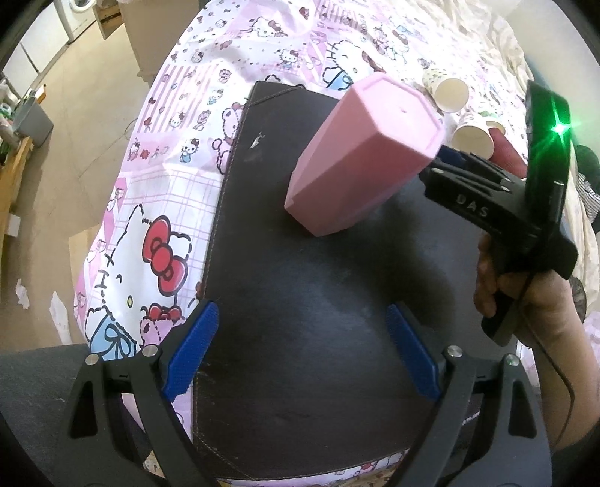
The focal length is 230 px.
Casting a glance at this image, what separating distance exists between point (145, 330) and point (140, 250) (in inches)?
2.45

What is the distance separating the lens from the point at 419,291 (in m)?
0.213

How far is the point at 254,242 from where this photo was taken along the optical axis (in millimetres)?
180

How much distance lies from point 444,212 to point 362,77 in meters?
0.214

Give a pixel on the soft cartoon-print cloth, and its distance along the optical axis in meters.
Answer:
(161, 187), 0.165 meters

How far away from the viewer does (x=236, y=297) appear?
0.167 metres

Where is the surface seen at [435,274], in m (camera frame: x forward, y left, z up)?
(0.224, -0.148, -0.038)

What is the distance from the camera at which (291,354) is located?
0.169 meters

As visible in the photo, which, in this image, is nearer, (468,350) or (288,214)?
(288,214)

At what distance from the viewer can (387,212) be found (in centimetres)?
22.0

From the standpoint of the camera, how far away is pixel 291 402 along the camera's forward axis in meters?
0.158

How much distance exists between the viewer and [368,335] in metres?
0.189

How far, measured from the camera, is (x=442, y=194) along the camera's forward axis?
12.0 centimetres

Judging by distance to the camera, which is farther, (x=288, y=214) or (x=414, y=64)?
(x=414, y=64)

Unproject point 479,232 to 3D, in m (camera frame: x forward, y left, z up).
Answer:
(0.260, -0.255, 0.011)

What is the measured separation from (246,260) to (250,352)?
0.073 meters

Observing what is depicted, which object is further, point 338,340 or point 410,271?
point 410,271

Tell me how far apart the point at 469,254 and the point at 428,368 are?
25.7cm
